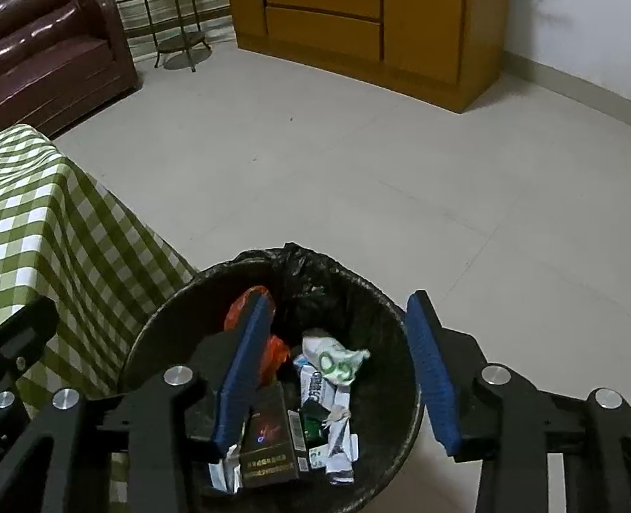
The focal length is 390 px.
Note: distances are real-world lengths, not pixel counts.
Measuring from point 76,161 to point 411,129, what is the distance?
4.118ft

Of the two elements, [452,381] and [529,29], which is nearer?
[452,381]

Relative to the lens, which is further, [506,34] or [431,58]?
[506,34]

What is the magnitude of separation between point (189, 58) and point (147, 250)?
1724 mm

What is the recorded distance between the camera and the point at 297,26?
141.9cm

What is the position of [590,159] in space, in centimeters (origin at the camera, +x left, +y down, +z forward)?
(-88.5, -28.6, 99.5)

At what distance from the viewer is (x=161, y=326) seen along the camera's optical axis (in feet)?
0.901

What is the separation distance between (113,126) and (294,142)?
2.773 ft

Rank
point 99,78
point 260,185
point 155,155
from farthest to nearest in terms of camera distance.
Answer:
point 99,78
point 155,155
point 260,185

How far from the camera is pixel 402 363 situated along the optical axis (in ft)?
0.825

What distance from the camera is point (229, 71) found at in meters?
1.614

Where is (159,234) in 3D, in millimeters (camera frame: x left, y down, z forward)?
(418, -51, 985)

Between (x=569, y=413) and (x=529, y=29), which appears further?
(x=529, y=29)

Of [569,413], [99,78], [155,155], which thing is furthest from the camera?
[99,78]

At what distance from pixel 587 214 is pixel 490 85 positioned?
0.711 metres

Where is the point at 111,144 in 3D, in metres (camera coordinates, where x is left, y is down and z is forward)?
(0.809, -0.411, 1.327)

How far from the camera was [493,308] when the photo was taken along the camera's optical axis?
0.743 metres

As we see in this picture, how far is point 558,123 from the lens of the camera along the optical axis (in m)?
1.130

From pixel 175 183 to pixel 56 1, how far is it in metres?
1.486

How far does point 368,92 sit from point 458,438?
144.1 centimetres

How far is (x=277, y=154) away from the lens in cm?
114.8

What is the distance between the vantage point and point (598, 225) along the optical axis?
831mm

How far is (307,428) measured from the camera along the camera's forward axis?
28.2 cm
